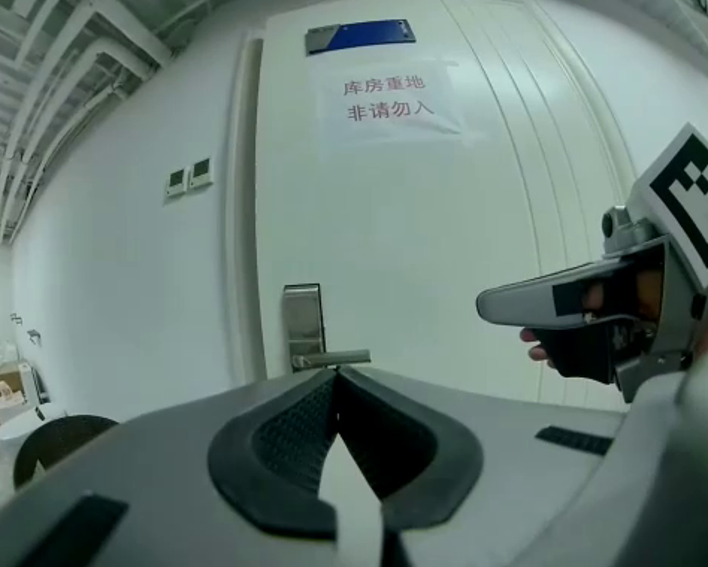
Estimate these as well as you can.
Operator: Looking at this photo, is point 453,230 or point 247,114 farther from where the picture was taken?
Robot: Point 247,114.
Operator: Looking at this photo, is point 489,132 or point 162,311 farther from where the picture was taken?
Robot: Point 162,311.
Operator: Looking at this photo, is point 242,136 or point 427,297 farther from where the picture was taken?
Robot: Point 242,136.
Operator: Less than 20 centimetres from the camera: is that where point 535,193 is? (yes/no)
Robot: No.
